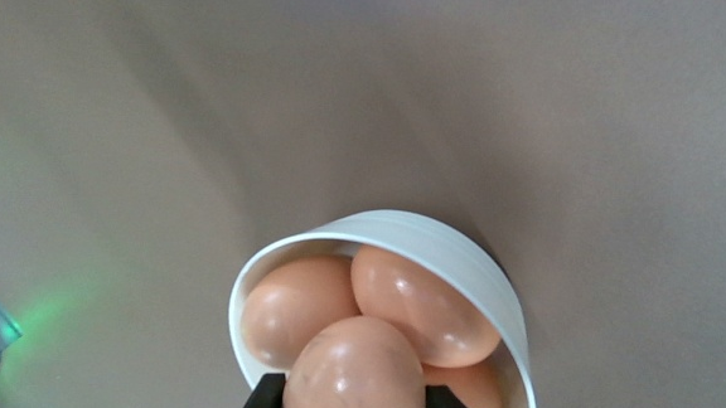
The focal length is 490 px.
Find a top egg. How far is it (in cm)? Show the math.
Location: (397, 291)
Endpoints: (355, 257), (481, 360)
Size in the image = sqrt((481 - 355)^2 + (360 - 257)^2) = 163 px
Real size: about 5.7 cm
Distance = focal length * real size / size in the image = 490 * 5.7 / 163 = 17.1 cm
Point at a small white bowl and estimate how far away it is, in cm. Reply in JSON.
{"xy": [414, 237], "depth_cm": 16.4}
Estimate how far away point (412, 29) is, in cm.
16.1
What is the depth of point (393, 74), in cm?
17.0
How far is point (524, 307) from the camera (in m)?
0.19
